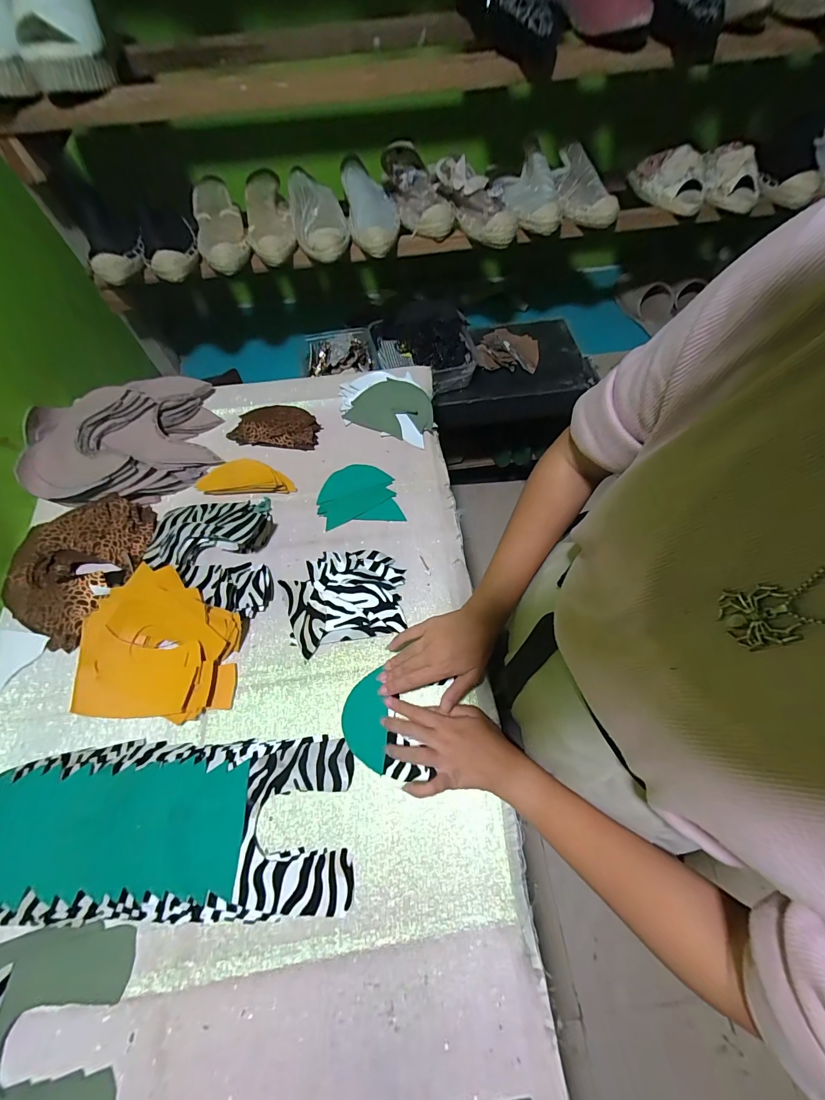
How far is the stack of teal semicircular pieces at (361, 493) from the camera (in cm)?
59.5
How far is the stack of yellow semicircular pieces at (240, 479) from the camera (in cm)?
60.3
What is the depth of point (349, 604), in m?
0.504
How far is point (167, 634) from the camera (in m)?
0.448
